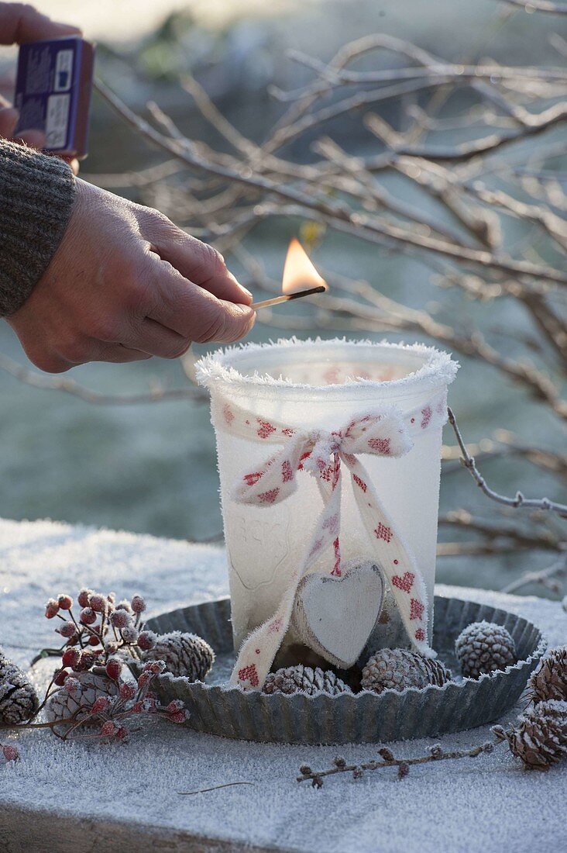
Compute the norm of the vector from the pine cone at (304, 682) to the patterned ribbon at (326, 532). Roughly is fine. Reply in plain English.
Straight-line distance, the pine cone at (304, 682) to the patterned ribbon at (326, 532): 7 centimeters.
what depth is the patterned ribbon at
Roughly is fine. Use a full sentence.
The camera's distance to the patterned ribbon comes out to 65 centimeters.
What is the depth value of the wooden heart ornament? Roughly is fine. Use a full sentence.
The wooden heart ornament is at a depth of 66 centimeters.
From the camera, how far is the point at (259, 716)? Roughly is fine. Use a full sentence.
The point at (259, 716) lies at roughly 65 centimeters from the camera.
